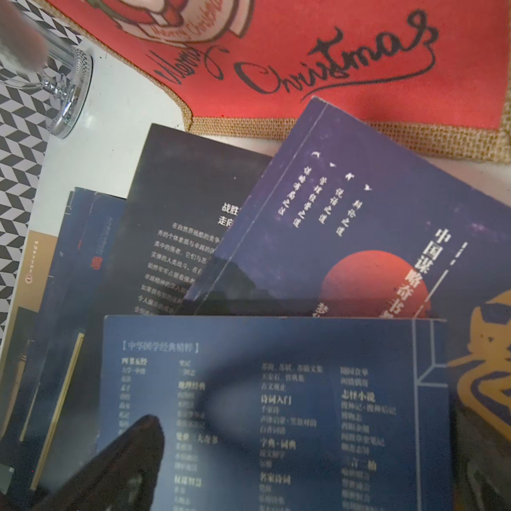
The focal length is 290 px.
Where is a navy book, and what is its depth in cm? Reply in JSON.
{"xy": [300, 409], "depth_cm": 9.3}
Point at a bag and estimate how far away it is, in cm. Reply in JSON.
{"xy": [440, 70], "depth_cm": 10.6}
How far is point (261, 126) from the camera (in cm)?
19.0
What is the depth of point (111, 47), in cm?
16.4
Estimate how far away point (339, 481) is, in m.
0.088
